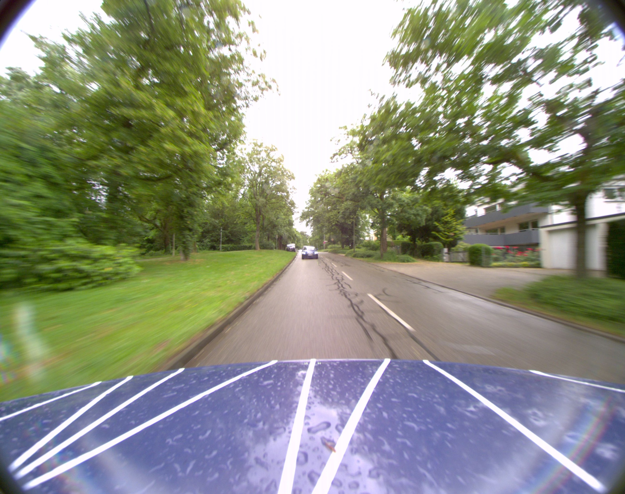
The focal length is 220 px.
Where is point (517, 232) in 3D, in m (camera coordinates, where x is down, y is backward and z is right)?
(-1.76, -22.94, 21.30)

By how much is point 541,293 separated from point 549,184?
315cm

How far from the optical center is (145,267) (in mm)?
12949

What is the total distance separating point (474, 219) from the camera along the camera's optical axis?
27171 mm

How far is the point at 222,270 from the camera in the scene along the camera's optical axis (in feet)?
40.2

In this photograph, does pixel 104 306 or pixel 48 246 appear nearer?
pixel 104 306

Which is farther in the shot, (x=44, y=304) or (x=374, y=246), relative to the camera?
(x=374, y=246)

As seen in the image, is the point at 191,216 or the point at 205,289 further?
the point at 191,216

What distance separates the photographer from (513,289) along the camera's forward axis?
25.7 feet

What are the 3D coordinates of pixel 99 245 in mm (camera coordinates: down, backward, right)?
(-166, -9630, -9399)

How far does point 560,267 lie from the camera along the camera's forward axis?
41.7ft

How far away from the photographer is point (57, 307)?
211 inches

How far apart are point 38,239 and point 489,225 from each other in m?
34.5

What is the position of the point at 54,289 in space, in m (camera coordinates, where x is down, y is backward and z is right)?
(1.13, -6.25, -7.39)

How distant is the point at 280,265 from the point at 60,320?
448 inches

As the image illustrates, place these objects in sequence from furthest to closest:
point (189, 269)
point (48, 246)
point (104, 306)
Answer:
point (189, 269)
point (48, 246)
point (104, 306)

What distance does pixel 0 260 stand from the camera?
18.8ft

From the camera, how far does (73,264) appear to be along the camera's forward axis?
264 inches

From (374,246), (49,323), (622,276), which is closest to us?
(49,323)

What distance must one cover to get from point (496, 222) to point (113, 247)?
108 ft

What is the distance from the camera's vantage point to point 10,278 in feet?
18.4

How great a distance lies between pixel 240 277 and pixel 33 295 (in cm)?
600

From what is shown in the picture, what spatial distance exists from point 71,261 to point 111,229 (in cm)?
350
